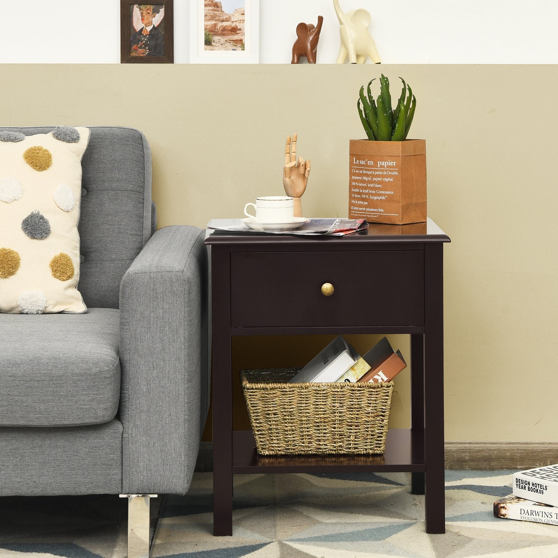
From the paper bag planter near 387,181, how far is the white saucer near 275,225, in m? Round it. approximately 0.3 metres
Need to know how long the wicker basket near 315,414 is before moving on. I need it in m. Round it. approximately 0.3 metres
